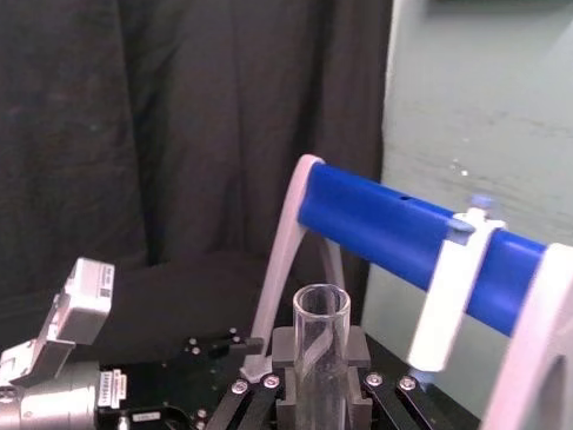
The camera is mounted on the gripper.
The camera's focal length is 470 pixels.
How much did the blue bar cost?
Can't tell from the photo.
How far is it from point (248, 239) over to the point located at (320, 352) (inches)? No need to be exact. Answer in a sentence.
The point located at (320, 352) lies at a distance from point (248, 239) of about 32 inches.
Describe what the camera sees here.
A clear, open-topped tube stands upright between dark gripper jaws at the bottom of the view. Behind it to the right, a blue bar on pale pink supports holds a white pipette-like device, and metallic robot parts sit at the lower left. A dark curtain and a pale grey-green wall form the background.
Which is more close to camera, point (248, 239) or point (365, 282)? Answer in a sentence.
Checking point (248, 239) against point (365, 282), the one with less depth is point (248, 239).
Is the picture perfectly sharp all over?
No, it looks somewhat soft and grainy, though the main objects are still clear enough to make out.
